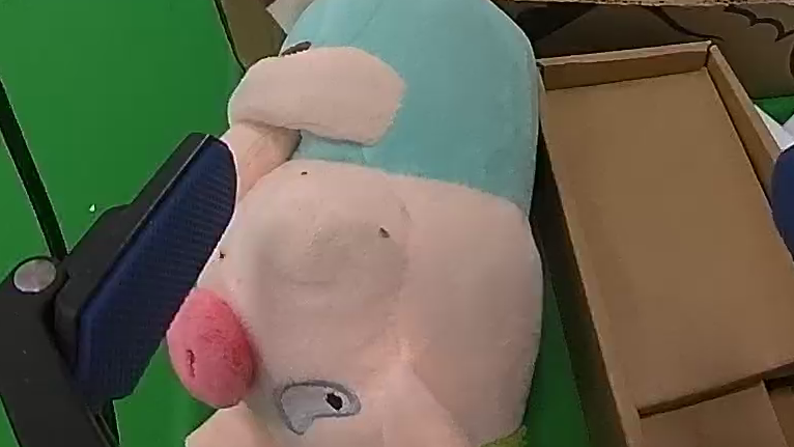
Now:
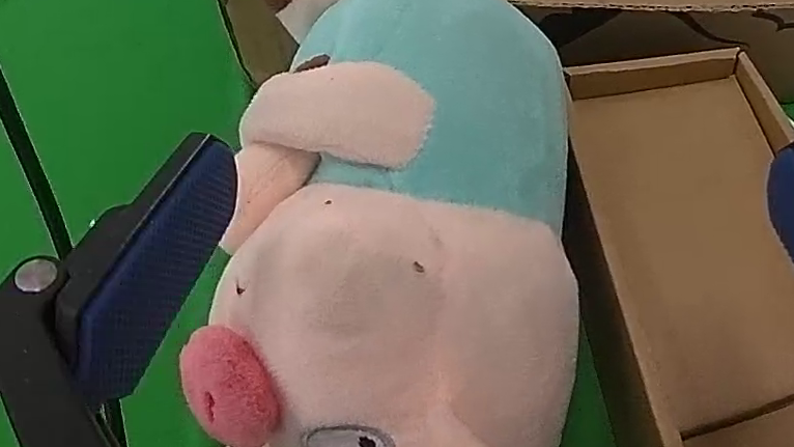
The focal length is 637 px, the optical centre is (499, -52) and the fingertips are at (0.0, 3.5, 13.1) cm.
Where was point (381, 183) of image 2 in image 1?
[354, 157]
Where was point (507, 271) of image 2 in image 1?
[471, 241]
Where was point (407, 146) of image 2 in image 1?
[379, 124]
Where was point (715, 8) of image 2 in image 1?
[688, 3]
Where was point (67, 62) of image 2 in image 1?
[70, 59]
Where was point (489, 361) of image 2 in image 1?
[451, 324]
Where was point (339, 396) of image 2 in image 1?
[308, 352]
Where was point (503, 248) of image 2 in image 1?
[468, 220]
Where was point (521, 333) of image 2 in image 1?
[483, 299]
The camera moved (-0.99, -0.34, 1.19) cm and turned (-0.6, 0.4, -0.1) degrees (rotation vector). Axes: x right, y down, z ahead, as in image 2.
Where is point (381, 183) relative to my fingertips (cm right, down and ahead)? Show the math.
Match in image 1: (354, 157)
Lens distortion: noticeable, but triangulation still works here
Without the rotation = (354, 157) rotated by (0.6, -0.4, 0.1) degrees = (349, 150)
Disparity in y = 150 - 183 = -33 px
Pixels from centre = 150 - (-52) = 202 px
Depth = (focal length * move down - pixels from centre * move ahead) / disparity = (637 * (-0.34) - 202 * 1.19) / (-33) = (-216.58 - 240.38) / (-33) = -456.96 / (-33) = 13.8 cm
Right of the camera ~ -2.7 cm
Down from the camera ~ 5.4 cm
From the fingertips = (right, down, depth) - fingertips = (-2.7, 5.4, 13.8) - (0.0, 3.5, 13.1) = (-2.7, 1.9, 0.7) cm
Would closing now pinch that exact spot? no
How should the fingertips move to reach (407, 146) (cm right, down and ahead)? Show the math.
Match in image 1: (379, 124)
Lens distortion: small
Without the rotation = (379, 124) rotated by (0.6, -0.4, 0.1) degrees = (374, 117)
Disparity in x = 374 - 407 = -33 px
Pixels from centre = 374 - 499 = -125 px
Depth = (focal length * move right - pixels from centre * move ahead) / disparity = (637 * (-0.99) - (-125) * 1.19) / (-33) = (-630.63 - (-148.75)) / (-33) = -481.88 / (-33) = 14.6 cm
Right of the camera ~ -2.2 cm
Down from the camera ~ 4.7 cm
From the fingertips = (right, down, depth) - fingertips = (-2.2, 4.7, 14.6) - (0.0, 3.5, 13.1) = (-2.2, 1.2, 1.5) cm
Would closing now pinch that exact spot? maybe
